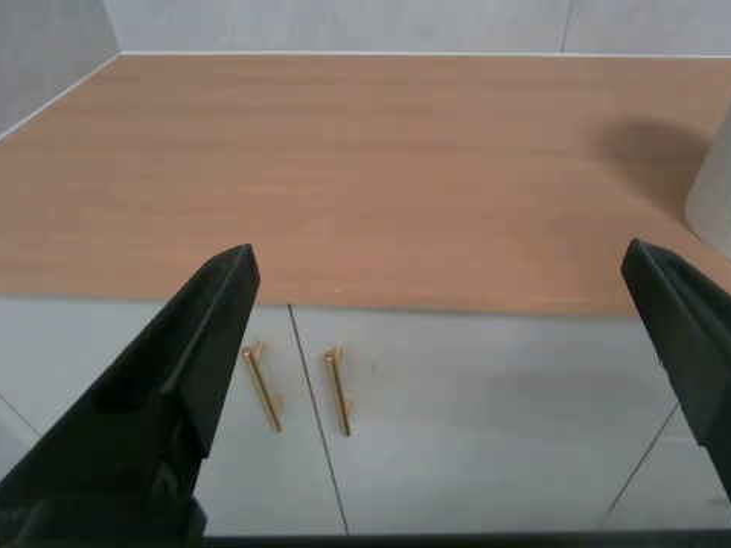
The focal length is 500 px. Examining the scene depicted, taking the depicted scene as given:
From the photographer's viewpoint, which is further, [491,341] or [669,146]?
[669,146]

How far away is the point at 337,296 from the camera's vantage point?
1.379ft

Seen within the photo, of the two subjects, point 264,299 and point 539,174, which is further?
point 539,174

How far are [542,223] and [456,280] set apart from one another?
0.418 feet

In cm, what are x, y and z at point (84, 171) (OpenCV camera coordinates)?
(-32.9, -12.0, 60.6)

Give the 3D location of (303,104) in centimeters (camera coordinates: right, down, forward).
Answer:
(-8.9, -24.5, 72.7)

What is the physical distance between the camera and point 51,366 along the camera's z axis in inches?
22.93

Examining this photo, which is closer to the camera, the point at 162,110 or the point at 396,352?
the point at 396,352

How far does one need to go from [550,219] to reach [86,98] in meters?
0.70

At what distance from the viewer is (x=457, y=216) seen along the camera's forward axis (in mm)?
495

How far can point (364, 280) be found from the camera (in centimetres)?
43.0

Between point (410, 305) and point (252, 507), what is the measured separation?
2.079 ft

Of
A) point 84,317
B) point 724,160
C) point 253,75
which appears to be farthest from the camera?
point 253,75

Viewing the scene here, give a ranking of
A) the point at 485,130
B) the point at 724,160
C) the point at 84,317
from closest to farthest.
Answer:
the point at 724,160, the point at 84,317, the point at 485,130

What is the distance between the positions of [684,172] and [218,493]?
83.1 centimetres

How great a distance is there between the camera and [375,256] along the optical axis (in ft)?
1.49

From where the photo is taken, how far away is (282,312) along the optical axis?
45.4cm

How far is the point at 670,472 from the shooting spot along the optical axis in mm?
618

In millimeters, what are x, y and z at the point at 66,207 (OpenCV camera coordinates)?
(-317, -70, 548)

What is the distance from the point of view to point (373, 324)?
0.45 metres

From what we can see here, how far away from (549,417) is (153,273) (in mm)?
436

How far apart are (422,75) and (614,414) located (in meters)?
0.58

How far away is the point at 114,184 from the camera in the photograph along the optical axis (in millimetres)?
578
